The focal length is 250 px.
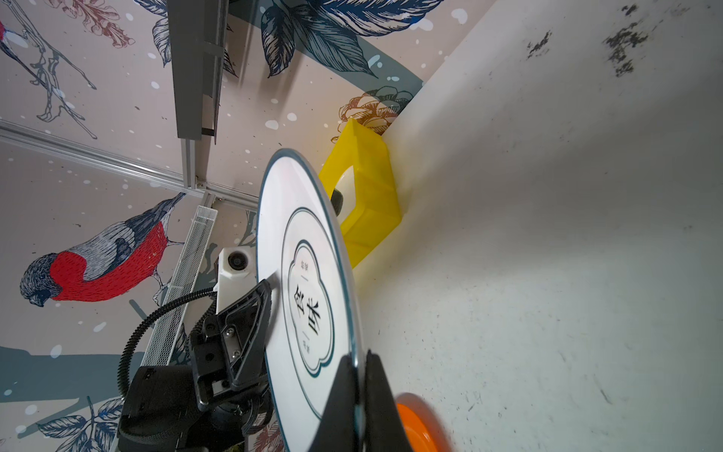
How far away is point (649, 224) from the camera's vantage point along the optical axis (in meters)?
0.185

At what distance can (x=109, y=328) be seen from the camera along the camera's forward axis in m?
0.632

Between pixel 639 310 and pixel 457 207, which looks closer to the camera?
pixel 639 310

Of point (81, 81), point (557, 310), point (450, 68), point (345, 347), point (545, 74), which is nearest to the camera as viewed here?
point (345, 347)

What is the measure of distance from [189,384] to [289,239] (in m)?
0.214

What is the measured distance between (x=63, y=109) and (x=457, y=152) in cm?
90.9

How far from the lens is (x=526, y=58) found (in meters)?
0.311

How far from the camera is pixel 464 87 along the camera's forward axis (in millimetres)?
397

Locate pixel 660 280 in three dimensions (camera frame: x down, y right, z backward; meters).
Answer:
(0.038, 0.207, -0.175)

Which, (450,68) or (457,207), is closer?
(457,207)

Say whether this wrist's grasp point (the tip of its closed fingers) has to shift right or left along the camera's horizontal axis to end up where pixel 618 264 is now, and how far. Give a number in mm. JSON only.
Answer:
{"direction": "right", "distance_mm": 199}

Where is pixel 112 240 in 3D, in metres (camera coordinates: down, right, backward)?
(0.046, -0.680, -0.692)

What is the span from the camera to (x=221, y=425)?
0.268 metres

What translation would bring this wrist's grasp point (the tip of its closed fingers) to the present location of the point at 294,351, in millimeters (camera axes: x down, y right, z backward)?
(32, -44, -78)

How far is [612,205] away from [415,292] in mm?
241

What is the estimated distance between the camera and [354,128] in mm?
506

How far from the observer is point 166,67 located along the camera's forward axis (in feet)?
1.710

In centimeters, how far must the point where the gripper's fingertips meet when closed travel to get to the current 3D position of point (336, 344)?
2.6

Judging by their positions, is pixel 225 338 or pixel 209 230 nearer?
pixel 225 338

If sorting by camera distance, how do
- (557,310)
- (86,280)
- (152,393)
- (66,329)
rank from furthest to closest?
(86,280)
(66,329)
(152,393)
(557,310)

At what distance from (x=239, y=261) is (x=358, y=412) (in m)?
0.262

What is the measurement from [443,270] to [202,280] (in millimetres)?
727

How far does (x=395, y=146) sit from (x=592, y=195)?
375 millimetres

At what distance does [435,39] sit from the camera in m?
0.451

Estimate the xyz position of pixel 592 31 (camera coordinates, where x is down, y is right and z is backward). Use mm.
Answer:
(-178, 232, -252)

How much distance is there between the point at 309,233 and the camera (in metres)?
0.140

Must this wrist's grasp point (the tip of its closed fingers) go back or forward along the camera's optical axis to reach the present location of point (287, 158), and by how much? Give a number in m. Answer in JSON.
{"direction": "forward", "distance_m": 0.046}
